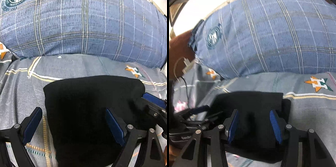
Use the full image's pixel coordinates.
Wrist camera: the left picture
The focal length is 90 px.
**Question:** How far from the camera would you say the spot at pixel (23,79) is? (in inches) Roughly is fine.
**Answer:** ~7 in.

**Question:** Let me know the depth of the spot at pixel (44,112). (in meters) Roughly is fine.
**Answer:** ~0.14 m.

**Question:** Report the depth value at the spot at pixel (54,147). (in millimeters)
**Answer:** ~108 mm.

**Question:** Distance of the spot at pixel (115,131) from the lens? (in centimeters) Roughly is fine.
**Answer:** ~8 cm.

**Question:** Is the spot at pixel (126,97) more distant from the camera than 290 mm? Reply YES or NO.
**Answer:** NO.

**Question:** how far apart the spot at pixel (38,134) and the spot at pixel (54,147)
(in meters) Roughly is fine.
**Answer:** ~0.04 m.

